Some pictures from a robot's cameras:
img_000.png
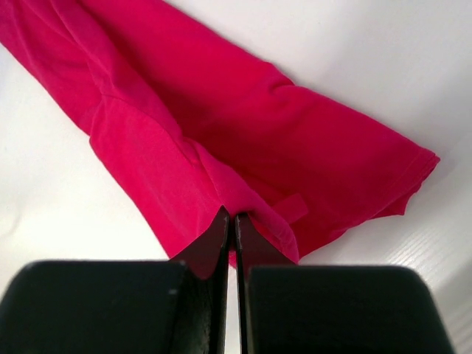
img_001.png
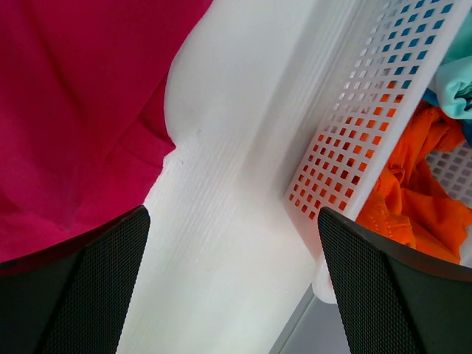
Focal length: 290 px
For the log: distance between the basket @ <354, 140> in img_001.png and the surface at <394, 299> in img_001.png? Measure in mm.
164mm
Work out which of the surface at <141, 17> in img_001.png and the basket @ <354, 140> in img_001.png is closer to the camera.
The surface at <141, 17> in img_001.png
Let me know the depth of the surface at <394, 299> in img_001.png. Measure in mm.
78mm
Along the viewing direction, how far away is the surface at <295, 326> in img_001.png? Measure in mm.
435mm
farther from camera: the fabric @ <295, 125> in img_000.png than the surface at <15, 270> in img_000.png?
No
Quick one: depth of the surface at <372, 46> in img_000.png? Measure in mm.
211mm
